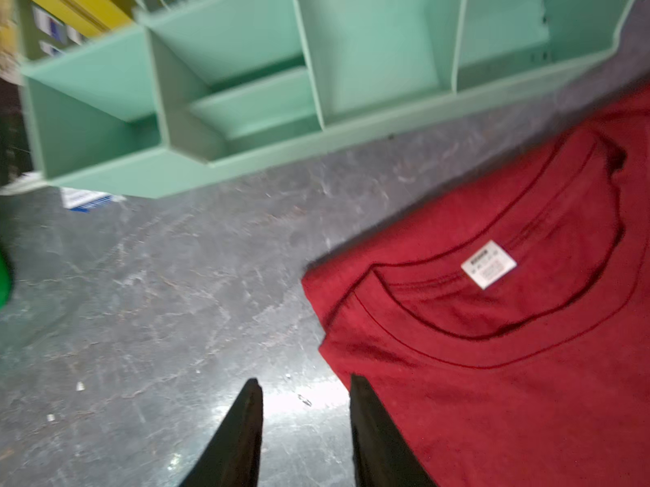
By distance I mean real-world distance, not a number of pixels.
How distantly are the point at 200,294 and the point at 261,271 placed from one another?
6.1 cm

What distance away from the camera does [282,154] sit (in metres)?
0.19

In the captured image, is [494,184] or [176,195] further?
[176,195]

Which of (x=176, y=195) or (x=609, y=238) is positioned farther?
(x=176, y=195)

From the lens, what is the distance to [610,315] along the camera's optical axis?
0.618ft

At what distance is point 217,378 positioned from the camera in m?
0.23

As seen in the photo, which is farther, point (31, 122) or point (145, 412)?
point (145, 412)

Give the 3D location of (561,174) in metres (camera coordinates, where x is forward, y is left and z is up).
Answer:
(0.190, -0.151, 0.042)

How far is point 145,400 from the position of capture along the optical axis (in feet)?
0.79

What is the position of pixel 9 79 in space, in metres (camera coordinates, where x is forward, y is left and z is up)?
(0.224, 0.293, 0.142)

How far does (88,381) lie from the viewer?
246mm

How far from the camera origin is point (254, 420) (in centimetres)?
8.1

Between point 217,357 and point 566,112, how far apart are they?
320 millimetres

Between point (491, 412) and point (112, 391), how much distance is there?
320 mm

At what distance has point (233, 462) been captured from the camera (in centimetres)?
6.1

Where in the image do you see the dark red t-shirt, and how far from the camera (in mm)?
(528,337), 195 mm

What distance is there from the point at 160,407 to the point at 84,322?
0.349 feet

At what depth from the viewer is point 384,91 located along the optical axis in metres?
0.19
